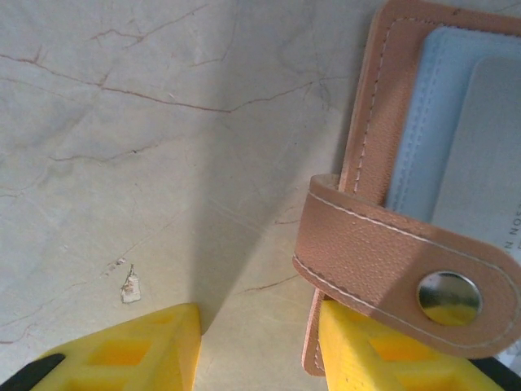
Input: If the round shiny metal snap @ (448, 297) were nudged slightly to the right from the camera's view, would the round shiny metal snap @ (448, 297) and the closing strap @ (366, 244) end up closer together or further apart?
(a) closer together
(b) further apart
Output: b
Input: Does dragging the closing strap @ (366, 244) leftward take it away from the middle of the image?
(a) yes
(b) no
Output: b
